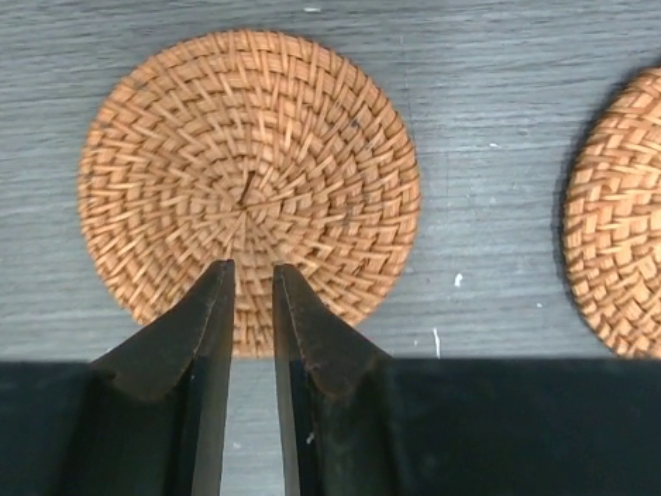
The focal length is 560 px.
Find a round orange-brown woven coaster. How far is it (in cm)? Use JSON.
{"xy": [247, 145], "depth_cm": 15.6}
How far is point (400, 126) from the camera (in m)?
0.15
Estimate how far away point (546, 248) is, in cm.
16.5
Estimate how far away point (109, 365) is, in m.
0.08
